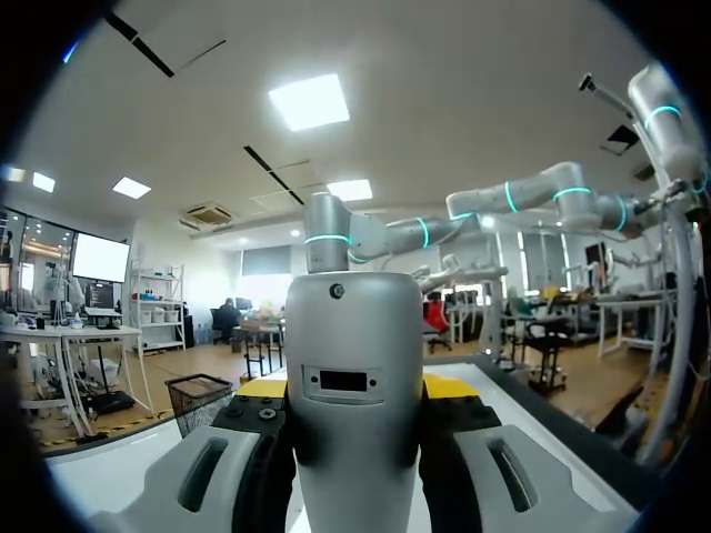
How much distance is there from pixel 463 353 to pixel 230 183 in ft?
14.115

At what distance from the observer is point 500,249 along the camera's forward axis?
15.286ft

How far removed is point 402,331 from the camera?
0.252 feet

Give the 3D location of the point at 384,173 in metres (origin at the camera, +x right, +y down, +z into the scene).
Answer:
(0.326, -1.362, 2.968)

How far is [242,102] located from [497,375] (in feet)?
7.987

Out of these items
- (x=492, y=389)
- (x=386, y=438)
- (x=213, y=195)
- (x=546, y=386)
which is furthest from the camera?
(x=213, y=195)

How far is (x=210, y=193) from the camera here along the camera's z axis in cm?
290.6

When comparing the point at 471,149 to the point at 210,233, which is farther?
the point at 210,233

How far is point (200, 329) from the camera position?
4333mm

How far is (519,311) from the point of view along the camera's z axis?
79.99 inches

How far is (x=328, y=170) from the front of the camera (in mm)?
2814

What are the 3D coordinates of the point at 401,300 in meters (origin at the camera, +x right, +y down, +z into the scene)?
(0.014, 0.009, 0.078)

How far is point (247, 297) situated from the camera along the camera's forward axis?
16.915ft

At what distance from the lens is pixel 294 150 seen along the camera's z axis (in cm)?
232.1

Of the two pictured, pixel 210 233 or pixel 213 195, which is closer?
pixel 213 195

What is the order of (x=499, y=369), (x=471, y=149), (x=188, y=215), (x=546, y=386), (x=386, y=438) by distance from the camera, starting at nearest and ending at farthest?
(x=386, y=438)
(x=499, y=369)
(x=546, y=386)
(x=471, y=149)
(x=188, y=215)

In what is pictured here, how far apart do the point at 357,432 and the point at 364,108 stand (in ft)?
7.567

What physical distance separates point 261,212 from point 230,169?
1.523 meters

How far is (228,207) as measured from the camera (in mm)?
3471

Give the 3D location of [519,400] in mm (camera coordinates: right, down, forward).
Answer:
(304, 242, 327)

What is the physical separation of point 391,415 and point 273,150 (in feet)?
9.165

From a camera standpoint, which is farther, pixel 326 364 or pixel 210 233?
pixel 210 233

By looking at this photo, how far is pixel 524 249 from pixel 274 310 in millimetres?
4859
